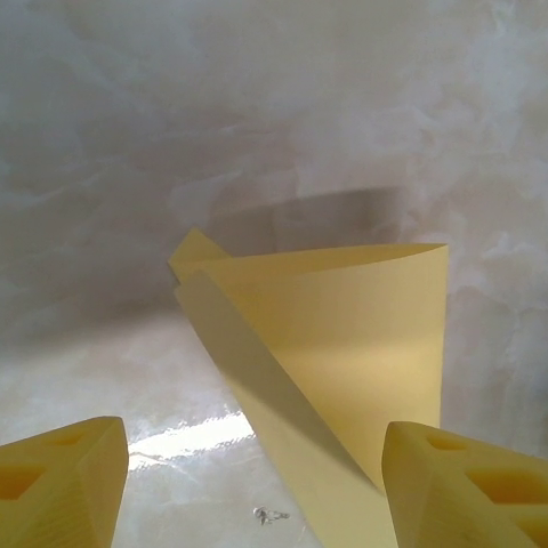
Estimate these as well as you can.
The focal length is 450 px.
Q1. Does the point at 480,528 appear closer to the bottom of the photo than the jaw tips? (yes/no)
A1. yes

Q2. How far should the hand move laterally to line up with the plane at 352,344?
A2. 1.0 inches to the right

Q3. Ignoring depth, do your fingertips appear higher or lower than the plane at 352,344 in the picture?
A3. lower

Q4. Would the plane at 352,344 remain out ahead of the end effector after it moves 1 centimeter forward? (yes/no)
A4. yes

